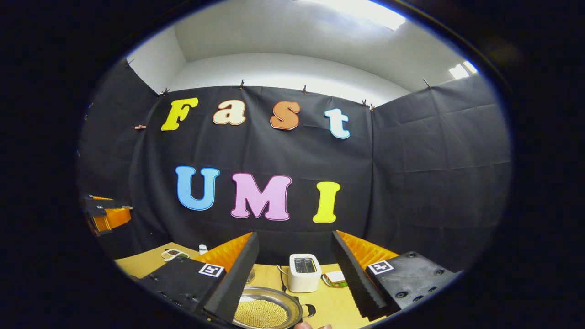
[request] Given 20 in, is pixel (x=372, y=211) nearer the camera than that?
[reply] No
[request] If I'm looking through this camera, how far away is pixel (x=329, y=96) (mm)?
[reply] 1104 mm
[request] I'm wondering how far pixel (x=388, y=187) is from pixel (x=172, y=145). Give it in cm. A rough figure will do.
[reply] 157 cm
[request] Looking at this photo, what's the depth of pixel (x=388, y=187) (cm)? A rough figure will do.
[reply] 85 cm
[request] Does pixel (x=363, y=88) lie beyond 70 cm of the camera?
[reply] Yes
